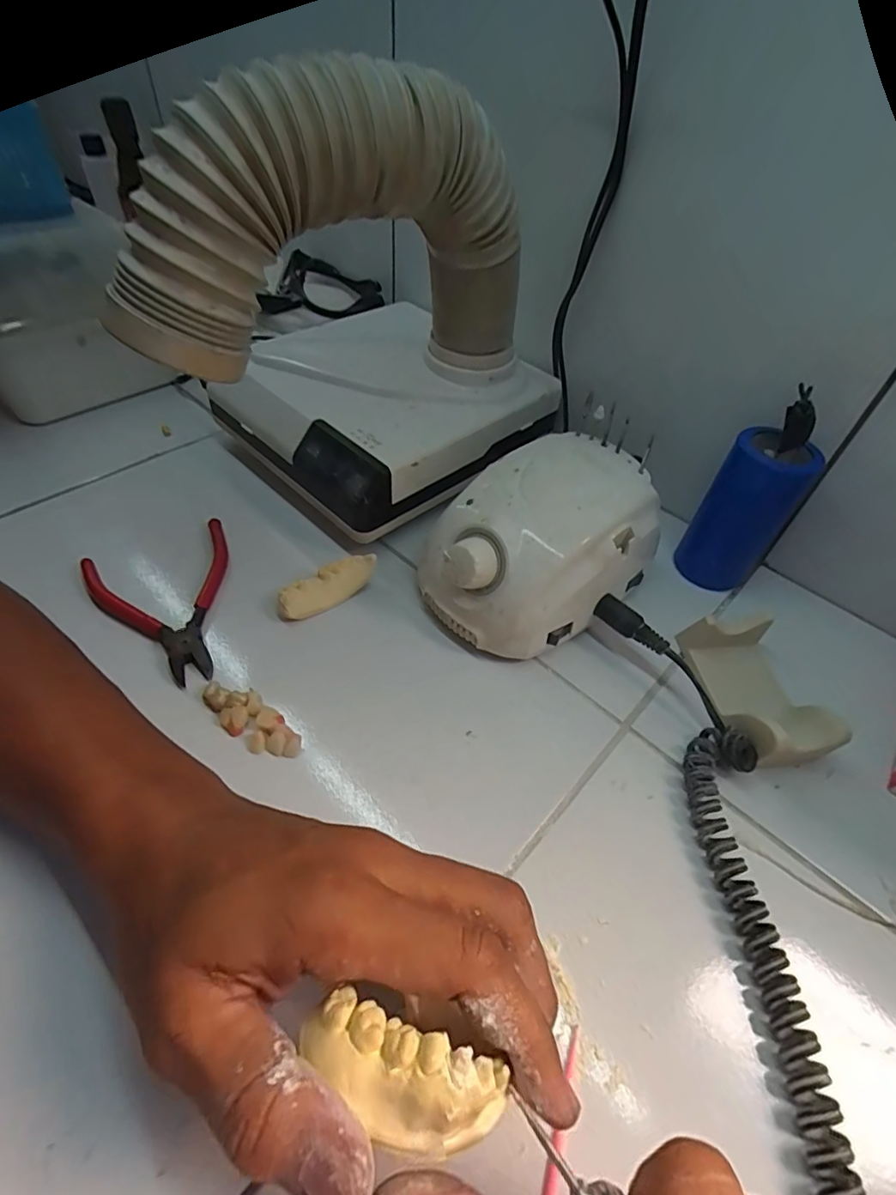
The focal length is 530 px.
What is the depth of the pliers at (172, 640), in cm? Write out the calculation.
Opposite edges: (211, 519), (210, 680)
True size across the view ≈ 9.7 cm
Apparent size = √((211 − 210)² + (680 − 519)²) = 161 px
Distance = focal length × true size ÷ apparent size = 530 × 9.7 ÷ 161 = 31.9 cm
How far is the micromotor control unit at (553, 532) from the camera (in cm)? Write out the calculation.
Opposite edges: (445, 626), (636, 458)
True size across the view ≈ 15.7 cm
Apparent size = √((636 − 445)² + (626 − 458)²) = 254 px
Distance = focal length × true size ÷ apparent size = 530 × 15.7 ÷ 254 = 32.8 cm
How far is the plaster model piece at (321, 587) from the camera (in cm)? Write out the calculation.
Opposite edges: (278, 614), (376, 561)
True size across the view ≈ 7.0 cm
Apparent size = √((376 − 278)² + (614 − 561)²) = 111 px
Distance = focal length × true size ÷ apparent size = 530 × 7.0 ÷ 111 = 33.4 cm
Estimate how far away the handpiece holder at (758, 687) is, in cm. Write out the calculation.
Opposite edges: (707, 617), (812, 761)
True size across the view ≈ 10.2 cm
Apparent size = √((812 − 707)² + (761 − 617)²) = 178 px
Distance = focal length × true size ÷ apparent size = 530 × 10.2 ÷ 178 = 30.4 cm
